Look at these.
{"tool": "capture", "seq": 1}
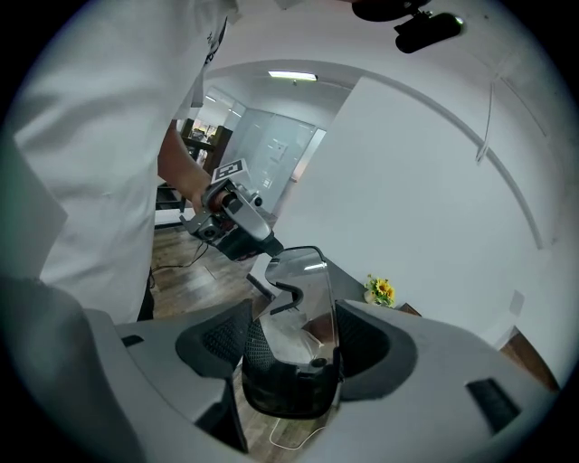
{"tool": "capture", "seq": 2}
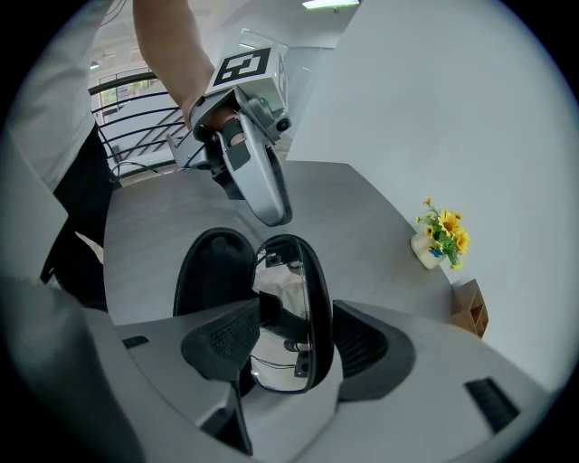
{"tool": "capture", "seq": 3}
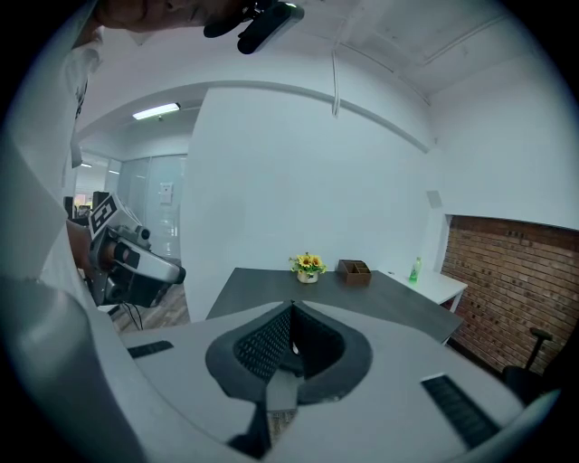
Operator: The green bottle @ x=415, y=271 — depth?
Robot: About 32.1 in.
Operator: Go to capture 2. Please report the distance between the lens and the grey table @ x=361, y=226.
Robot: About 12.6 in.
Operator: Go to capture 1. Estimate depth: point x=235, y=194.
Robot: About 7.9 in.
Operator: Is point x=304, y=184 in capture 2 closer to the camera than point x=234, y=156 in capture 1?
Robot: Yes.
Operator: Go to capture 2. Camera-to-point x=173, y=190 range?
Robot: About 7.3 in.
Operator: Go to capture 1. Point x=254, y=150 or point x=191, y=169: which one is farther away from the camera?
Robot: Point x=254, y=150.
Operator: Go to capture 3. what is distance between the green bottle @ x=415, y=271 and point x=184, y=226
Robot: About 67.8 in.
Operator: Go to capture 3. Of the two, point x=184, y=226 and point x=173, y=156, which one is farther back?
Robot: Point x=173, y=156.
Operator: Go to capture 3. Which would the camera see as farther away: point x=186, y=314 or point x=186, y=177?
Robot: Point x=186, y=314.
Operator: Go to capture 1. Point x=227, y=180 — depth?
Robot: About 8.2 in.
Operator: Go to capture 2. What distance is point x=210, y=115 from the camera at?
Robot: About 4.0 in.
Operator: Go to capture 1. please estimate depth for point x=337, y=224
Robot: About 36.5 in.
